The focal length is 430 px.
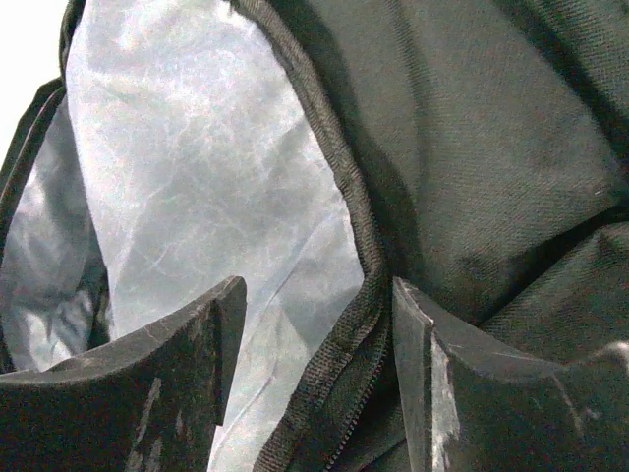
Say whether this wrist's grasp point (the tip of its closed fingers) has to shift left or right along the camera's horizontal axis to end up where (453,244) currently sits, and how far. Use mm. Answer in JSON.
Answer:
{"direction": "right", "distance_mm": 41}

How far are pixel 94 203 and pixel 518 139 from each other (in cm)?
19.0

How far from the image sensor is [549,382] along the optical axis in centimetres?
4.1

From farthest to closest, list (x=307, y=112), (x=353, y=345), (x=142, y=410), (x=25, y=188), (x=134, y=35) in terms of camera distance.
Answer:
(x=25, y=188) → (x=134, y=35) → (x=307, y=112) → (x=353, y=345) → (x=142, y=410)

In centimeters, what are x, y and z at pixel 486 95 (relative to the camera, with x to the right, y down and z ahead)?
(5.1, -4.2, 12.4)

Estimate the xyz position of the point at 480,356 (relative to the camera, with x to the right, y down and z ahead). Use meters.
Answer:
(0.029, 0.021, 0.074)

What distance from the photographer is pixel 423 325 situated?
0.09 m

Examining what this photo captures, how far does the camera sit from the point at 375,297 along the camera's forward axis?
0.14m

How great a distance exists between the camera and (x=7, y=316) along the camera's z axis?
1.047 ft

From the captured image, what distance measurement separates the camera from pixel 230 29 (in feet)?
0.58

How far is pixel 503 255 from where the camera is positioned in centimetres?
11.8

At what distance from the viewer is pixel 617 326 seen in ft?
0.38

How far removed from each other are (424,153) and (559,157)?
4.0cm

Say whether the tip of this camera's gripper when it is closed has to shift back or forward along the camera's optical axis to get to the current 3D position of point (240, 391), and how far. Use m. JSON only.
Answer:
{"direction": "forward", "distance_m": 0.027}

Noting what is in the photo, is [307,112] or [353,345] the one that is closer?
[353,345]

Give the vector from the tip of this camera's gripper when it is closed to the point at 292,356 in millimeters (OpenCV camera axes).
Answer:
(-10, 28, 16)

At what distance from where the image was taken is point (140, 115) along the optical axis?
195 millimetres

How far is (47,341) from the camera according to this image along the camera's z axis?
0.33 metres

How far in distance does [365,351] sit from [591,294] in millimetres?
68

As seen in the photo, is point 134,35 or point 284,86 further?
point 134,35

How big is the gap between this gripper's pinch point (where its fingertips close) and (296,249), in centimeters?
2.6

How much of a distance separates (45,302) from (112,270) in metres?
0.19

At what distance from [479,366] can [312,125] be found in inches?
4.60

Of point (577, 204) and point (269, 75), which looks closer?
point (577, 204)

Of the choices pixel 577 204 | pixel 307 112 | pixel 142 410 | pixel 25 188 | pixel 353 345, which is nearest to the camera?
pixel 142 410

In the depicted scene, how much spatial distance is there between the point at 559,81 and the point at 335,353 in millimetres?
105

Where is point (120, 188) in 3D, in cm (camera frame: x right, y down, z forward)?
(-9.0, -2.2, 20.1)
